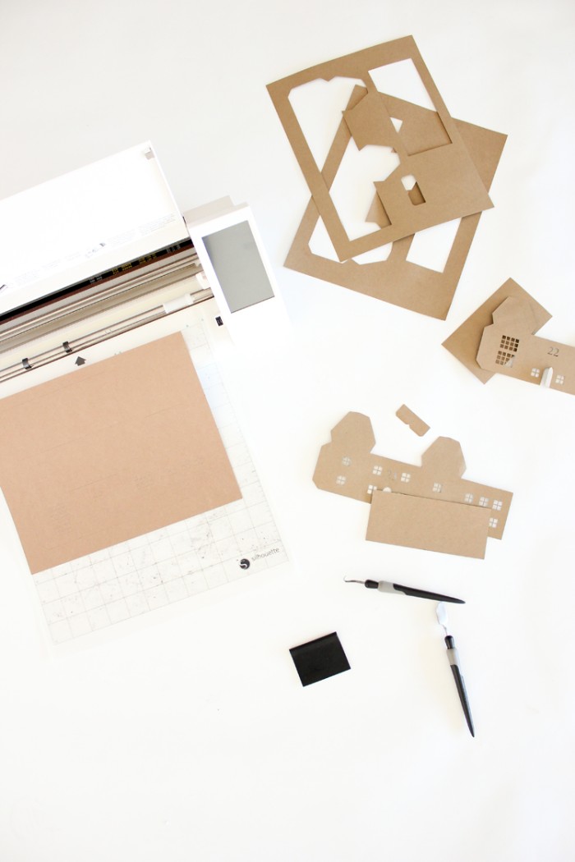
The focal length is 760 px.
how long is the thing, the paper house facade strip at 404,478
26.0 cm
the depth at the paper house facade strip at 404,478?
99.7 cm
